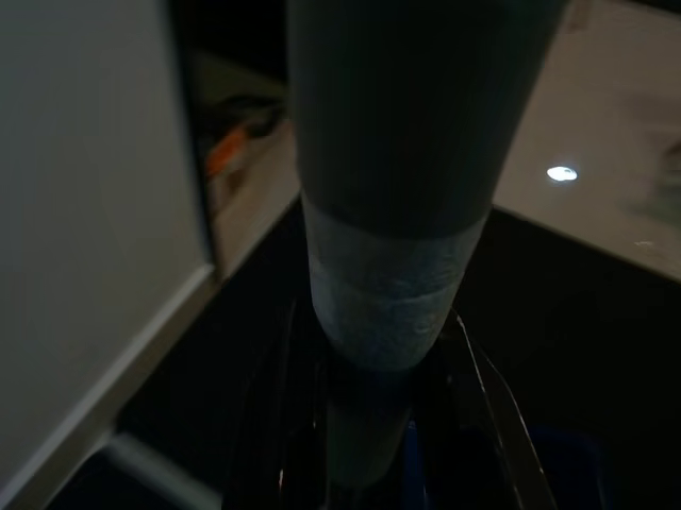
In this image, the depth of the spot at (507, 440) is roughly 0.064 m.
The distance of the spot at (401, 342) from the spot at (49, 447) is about 0.739 m.
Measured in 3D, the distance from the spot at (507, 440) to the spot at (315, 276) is 0.038 m.
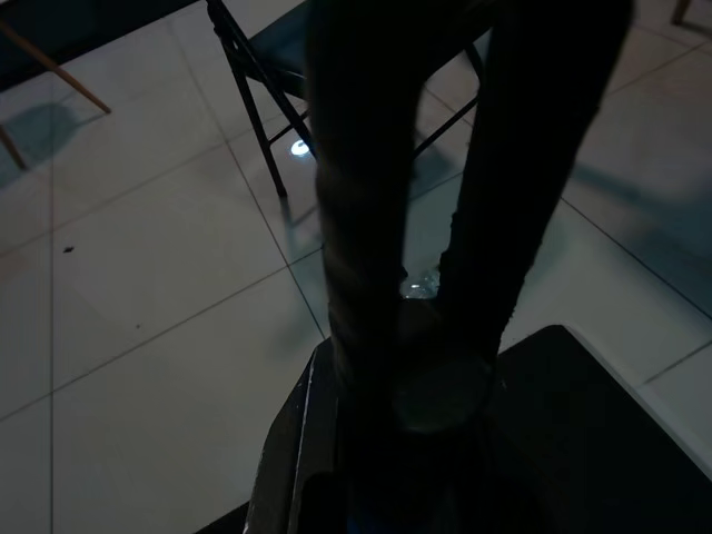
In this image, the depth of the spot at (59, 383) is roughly 0.889 m.
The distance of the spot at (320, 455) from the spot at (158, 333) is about 0.938 m.
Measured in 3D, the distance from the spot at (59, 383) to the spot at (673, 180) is 1.253 m.
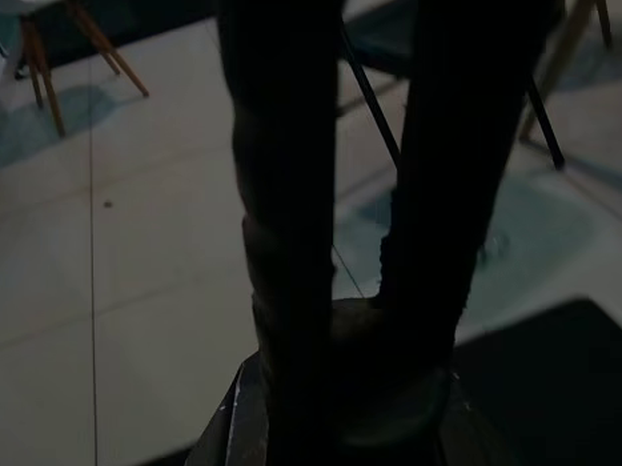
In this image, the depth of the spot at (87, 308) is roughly 1.132 m.
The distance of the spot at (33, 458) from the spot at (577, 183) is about 1.186 m.
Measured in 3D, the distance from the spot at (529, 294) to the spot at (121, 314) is 0.794 m.
